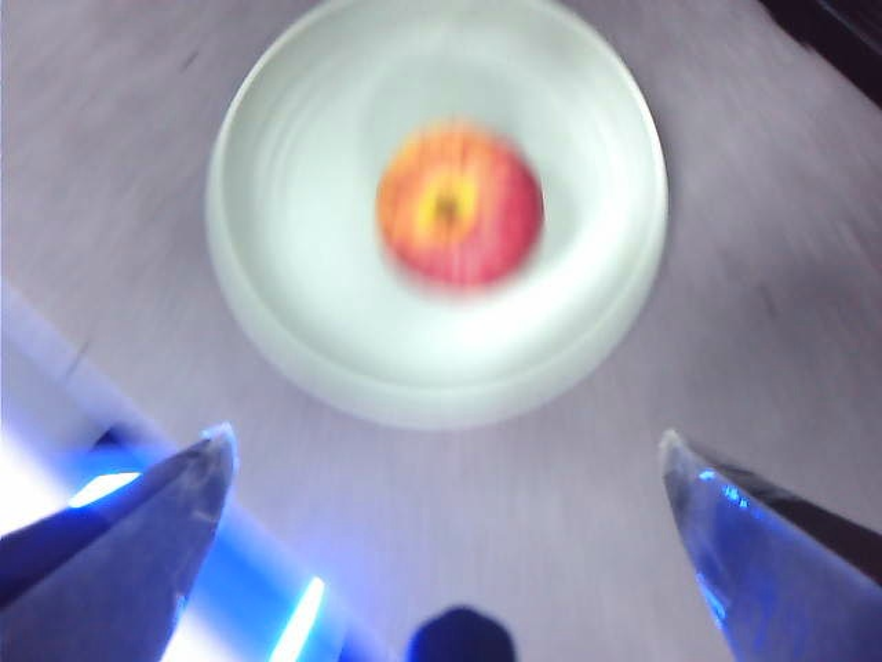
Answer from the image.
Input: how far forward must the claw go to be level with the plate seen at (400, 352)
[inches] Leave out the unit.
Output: 6
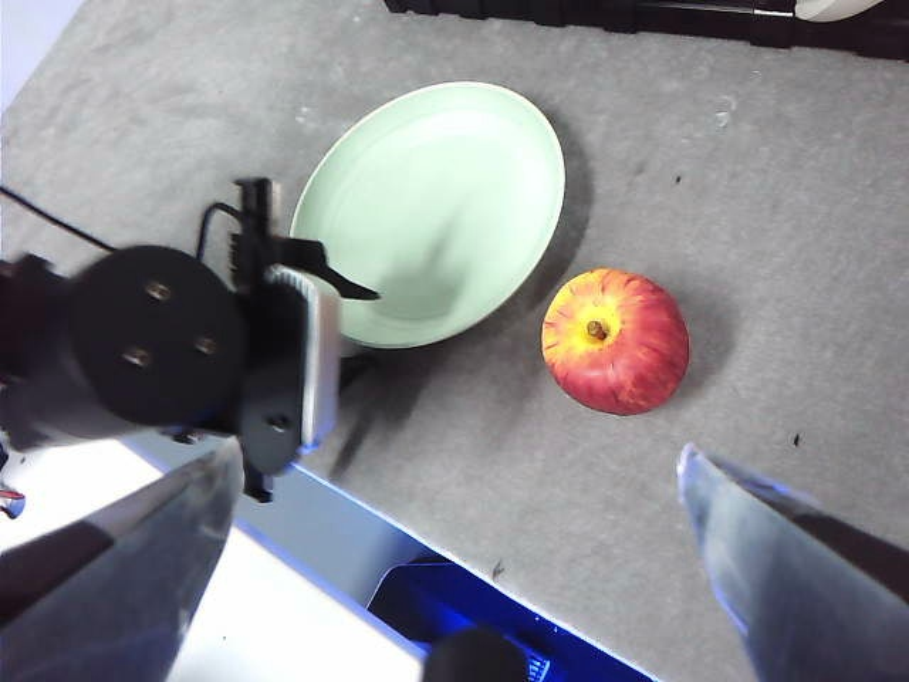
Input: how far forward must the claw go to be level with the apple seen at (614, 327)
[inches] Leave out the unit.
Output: 7
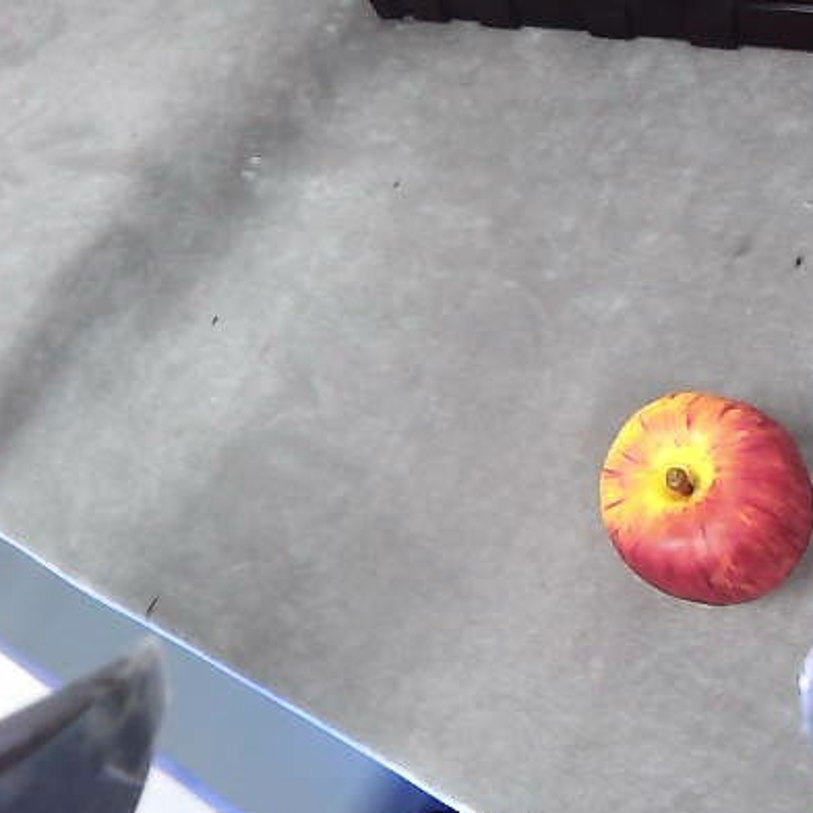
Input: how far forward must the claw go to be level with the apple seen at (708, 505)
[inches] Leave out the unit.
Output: 6
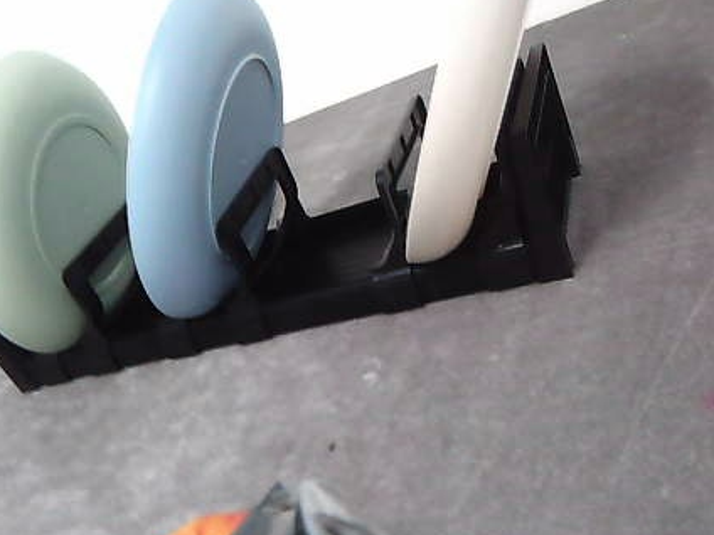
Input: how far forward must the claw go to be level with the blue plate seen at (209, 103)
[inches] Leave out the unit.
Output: 11
